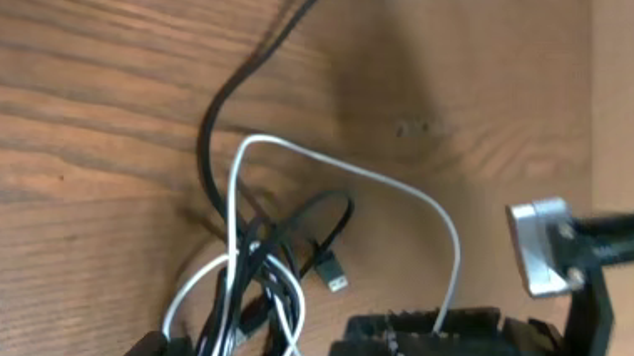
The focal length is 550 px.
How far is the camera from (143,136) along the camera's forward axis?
261 millimetres

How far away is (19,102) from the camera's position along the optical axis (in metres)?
0.22

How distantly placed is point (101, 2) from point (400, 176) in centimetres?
27.1

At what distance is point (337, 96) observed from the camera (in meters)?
0.38

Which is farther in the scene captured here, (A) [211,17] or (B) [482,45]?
(B) [482,45]

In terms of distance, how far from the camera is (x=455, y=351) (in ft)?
0.74

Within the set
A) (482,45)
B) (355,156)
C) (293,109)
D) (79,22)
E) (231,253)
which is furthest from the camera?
(482,45)

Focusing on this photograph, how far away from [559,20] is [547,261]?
1.999ft

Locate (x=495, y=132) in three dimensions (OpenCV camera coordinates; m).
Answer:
(0.187, -0.048, 0.584)

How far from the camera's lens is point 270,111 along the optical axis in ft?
1.08

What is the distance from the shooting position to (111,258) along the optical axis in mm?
249

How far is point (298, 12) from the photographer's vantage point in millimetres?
343

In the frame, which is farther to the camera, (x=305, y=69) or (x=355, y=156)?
(x=355, y=156)

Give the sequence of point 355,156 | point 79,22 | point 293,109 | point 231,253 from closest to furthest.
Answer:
1. point 79,22
2. point 231,253
3. point 293,109
4. point 355,156

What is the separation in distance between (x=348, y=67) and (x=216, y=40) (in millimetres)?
120

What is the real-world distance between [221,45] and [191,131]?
5.3 centimetres

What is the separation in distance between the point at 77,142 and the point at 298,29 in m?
0.17

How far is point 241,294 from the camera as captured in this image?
0.925ft

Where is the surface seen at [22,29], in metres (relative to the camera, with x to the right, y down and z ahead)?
(-0.122, -0.062, 0.216)

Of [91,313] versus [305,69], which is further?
[305,69]

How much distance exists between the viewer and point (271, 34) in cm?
32.7

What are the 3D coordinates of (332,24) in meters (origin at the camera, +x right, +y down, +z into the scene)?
(0.010, -0.105, 0.371)

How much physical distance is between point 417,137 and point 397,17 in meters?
0.10
